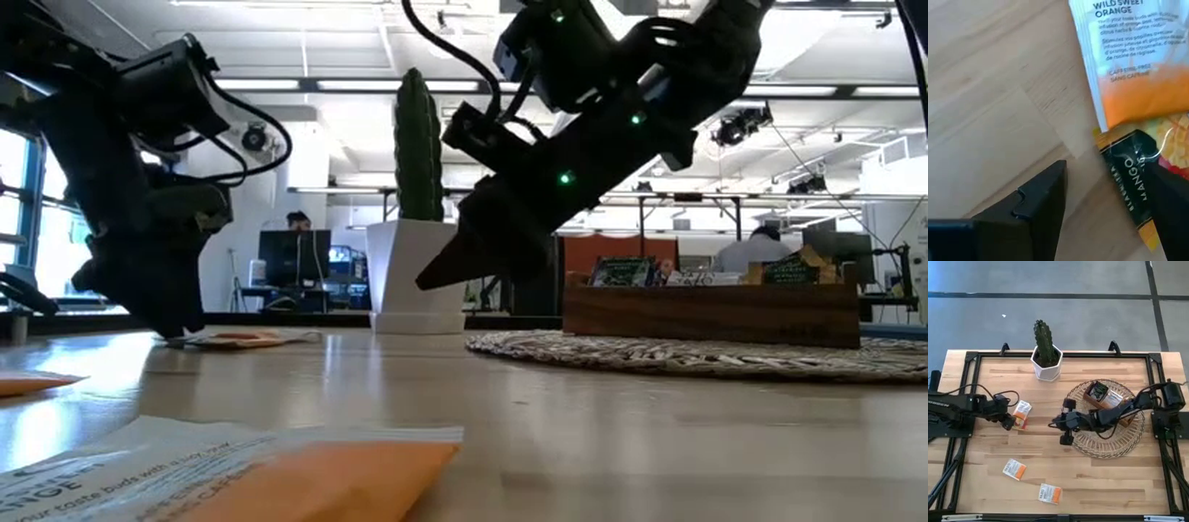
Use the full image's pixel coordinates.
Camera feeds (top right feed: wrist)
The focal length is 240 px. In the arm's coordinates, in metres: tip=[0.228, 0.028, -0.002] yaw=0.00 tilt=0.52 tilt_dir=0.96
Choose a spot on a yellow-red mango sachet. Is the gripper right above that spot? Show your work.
Yellow-red mango sachet: at (1181, 155)
Spot straight below the gripper: (1110, 173)
Error right in the image ≈ 0.035 m
Error up in the image ≈ 0.008 m
Image right, in the arm's axes = (cos(yaw), sin(yaw)) = (cos(0.00), sin(0.00)) = (1.000, 0.000)
Image up, in the arm's axes = (-sin(yaw), cos(yaw)) = (0.000, 1.000)
Move = error right × image right + error up × image up = 0.035 × (1.000, 0.000) + 0.008 × (0.000, 1.000) = (0.035, 0.008) m
Target = tip + move = (0.228, 0.028) + (0.035, 0.008) = (0.263, 0.036) m
Length of the move = √(0.035² + 0.008²) = 0.036 m
Lined up (within 0.02 m)? 0.036 ≥ 0.02, so no
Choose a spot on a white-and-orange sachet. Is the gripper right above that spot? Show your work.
White-and-orange sachet: at (1141, 61)
Spot straight below the gripper: (1110, 173)
Error right in the image ≈ 0.011 m
Error up in the image ≈ 0.051 m
Image right, in the arm's axes = (cos(yaw), sin(yaw)) = (cos(0.00), sin(0.00)) = (1.000, 0.000)
Image up, in the arm's axes = (-sin(yaw), cos(yaw)) = (0.000, 1.000)
Move = error right × image right + error up × image up = 0.011 × (1.000, 0.000) + 0.051 × (0.000, 1.000) = (0.011, 0.051) m
Target = tip + move = (0.228, 0.028) + (0.011, 0.051) = (0.239, 0.079) m
Length of the move = √(0.011² + 0.051²) = 0.052 m
Lined up (within 0.02 m)? 0.052 ≥ 0.02, so no
